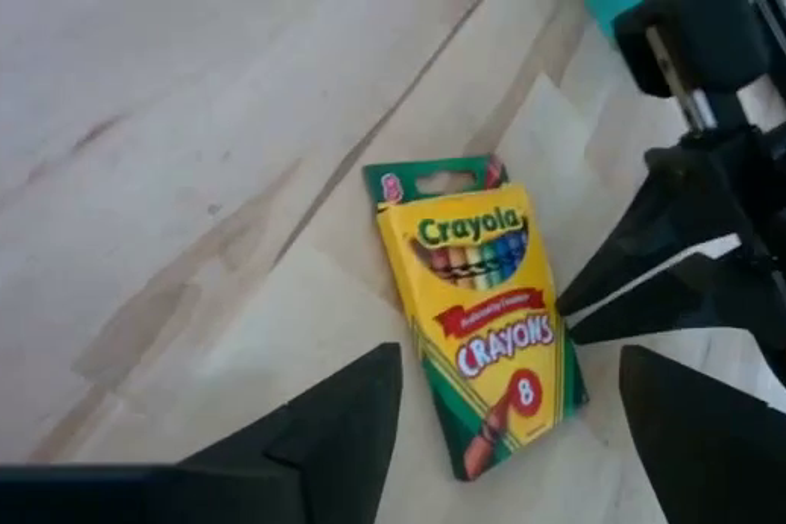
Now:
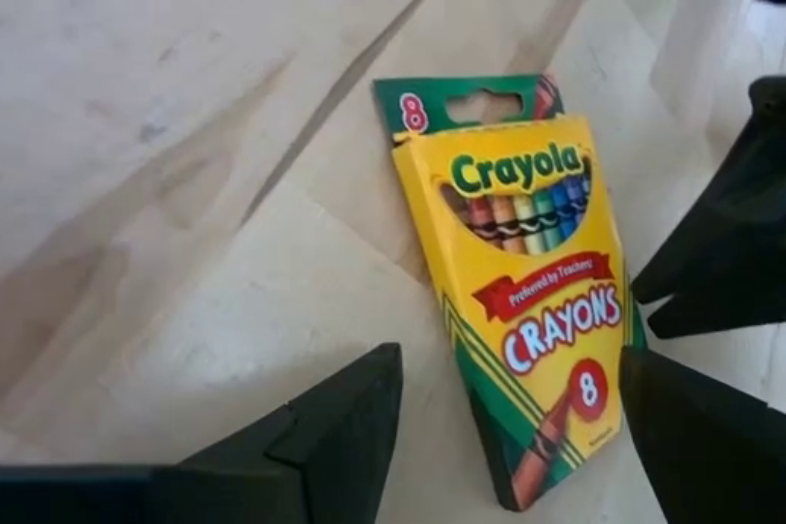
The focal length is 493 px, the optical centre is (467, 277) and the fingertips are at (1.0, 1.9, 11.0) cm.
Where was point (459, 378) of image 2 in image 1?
[424, 380]
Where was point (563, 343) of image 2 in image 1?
[504, 356]
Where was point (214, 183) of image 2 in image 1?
[254, 240]
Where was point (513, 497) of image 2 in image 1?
[464, 470]
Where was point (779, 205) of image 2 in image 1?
[653, 241]
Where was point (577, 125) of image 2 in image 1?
[517, 192]
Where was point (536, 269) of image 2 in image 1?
[482, 300]
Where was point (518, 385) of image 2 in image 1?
[468, 386]
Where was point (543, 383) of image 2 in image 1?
[488, 386]
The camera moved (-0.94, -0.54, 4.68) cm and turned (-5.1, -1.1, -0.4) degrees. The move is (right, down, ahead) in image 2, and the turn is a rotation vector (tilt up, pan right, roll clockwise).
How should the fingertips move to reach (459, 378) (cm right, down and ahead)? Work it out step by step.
Match in image 1: (424, 380)
Lens distortion: small
With the camera's turn undone = (424, 380) rotated by (5.1, 1.1, 0.4) degrees = (434, 335)
Parallax in y = 335 - 378 = -43 px
Pixels from centre = 335 - 277 = 58 px
Depth = (focal length * move down - pixels from centre * move ahead) / parallax = (493 * (-0.54) - 58 * 4.68) / (-43) = (-266.22 - 271.44) / (-43) = -537.66 / (-43) = 12.5 cm
Right of the camera = (x - centre x) * depth / focal length = (459 - 467) * 12.5 / 493 = -0.2 cm
Down from the camera = (y - centre y) * depth / focal length = (378 - 277) * 12.5 / 493 = 2.6 cm
Offset = (right, down, depth) - fingertips = (-0.2, 2.6, 12.5) - (1.0, 1.9, 11.0) = (-1.2, 0.7, 1.5) cm
Would closing now pinch that exact spot? maybe
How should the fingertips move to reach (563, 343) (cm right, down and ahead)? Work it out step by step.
Match in image 1: (504, 356)
Lens distortion: small
With the camera's turn undone = (504, 356) rotated by (5.1, 1.1, 0.4) degrees = (513, 312)
Parallax in x = 513 - 563 = -50 px
Pixels from centre = 513 - 467 = 46 px
Depth = (focal length * move right - pixels from centre * move ahead) / parallax = (493 * (-0.94) - 46 * 4.68) / (-50) = (-463.42 - 215.28) / (-50) = -678.7 / (-50) = 13.6 cm
Right of the camera = (x - centre x) * depth / focal length = (563 - 467) * 13.6 / 493 = 2.6 cm
Down from the camera = (y - centre y) * depth / focal length = (343 - 277) * 13.6 / 493 = 1.8 cm
Offset = (right, down, depth) - fingertips = (2.6, 1.8, 13.6) - (1.0, 1.9, 11.0) = (1.6, -0.1, 2.6) cm
Would closing now pinch that exact spot? no
